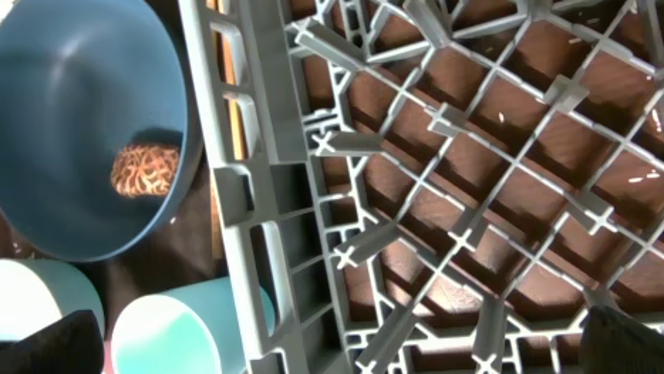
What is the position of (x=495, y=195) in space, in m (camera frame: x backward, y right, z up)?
(-0.270, 0.097, -0.005)

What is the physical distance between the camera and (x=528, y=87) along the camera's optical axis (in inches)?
9.60

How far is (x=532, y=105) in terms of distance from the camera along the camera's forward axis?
0.849 feet

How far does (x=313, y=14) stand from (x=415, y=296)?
19.3cm

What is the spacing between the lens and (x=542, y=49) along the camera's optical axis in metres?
0.254

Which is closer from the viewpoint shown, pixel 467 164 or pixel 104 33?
pixel 467 164

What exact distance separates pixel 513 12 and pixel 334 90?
0.371 ft

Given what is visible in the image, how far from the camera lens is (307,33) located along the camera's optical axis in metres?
0.211

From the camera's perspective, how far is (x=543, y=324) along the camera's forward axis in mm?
261

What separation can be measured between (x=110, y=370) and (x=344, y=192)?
258mm

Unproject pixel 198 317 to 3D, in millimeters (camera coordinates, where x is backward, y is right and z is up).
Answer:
(-254, -72, -71)

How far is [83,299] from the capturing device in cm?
37.4

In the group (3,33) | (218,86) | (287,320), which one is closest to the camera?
(218,86)

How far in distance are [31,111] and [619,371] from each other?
1.438 feet

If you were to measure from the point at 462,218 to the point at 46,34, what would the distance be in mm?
342

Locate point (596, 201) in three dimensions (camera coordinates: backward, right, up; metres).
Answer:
(-0.231, 0.135, -0.007)

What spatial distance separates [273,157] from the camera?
10.37 inches

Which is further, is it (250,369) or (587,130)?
(587,130)

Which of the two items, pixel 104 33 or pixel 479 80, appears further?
pixel 104 33

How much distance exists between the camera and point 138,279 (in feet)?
1.241

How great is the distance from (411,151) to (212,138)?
0.123 meters

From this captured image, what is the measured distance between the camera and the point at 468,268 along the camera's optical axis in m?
0.280

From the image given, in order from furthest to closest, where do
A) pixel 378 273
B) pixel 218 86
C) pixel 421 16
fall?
1. pixel 378 273
2. pixel 218 86
3. pixel 421 16
